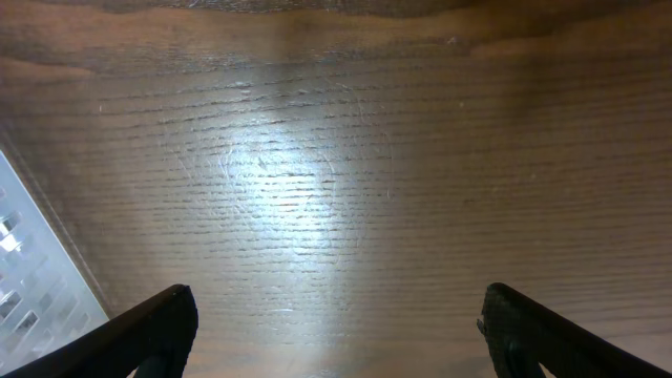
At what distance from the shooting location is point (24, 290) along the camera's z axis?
0.147m

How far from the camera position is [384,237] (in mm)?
163

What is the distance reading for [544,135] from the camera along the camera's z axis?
13.2 centimetres

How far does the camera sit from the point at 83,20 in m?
0.116

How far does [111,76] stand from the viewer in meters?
0.126

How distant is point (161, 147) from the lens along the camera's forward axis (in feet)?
0.462

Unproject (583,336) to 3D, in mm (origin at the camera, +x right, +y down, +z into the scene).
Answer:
(47, 28, 64)

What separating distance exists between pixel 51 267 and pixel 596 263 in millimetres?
266

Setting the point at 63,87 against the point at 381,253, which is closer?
the point at 63,87

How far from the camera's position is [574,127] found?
13.0 centimetres

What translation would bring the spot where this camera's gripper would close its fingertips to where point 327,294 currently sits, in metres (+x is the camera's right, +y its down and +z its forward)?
(-0.003, 0.023, 0.090)

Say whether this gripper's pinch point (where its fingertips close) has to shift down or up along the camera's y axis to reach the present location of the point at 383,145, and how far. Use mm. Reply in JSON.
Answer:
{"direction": "up", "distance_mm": 52}

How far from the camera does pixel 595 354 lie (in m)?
0.058

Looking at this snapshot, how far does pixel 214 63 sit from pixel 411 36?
7.0 cm

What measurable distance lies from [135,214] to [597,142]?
202mm

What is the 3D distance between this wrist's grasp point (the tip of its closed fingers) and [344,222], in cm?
6.7

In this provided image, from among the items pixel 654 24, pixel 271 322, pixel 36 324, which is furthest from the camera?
pixel 271 322

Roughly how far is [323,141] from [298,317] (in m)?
0.112

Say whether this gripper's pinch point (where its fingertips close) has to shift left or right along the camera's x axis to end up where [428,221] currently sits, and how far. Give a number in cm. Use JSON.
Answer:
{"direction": "right", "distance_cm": 4.4}

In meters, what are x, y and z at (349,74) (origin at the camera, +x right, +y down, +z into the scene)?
(0.006, -0.041, 0.122)

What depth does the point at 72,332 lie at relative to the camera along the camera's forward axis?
17.3cm

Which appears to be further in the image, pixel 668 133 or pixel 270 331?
pixel 270 331

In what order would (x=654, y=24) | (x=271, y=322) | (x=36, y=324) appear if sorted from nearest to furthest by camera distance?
1. (x=654, y=24)
2. (x=36, y=324)
3. (x=271, y=322)

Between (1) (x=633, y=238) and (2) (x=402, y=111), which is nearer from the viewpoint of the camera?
(2) (x=402, y=111)

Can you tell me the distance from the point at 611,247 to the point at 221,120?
18.7cm

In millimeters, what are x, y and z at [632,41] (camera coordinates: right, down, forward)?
(100, -49, 113)

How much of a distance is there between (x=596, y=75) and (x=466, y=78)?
0.149ft
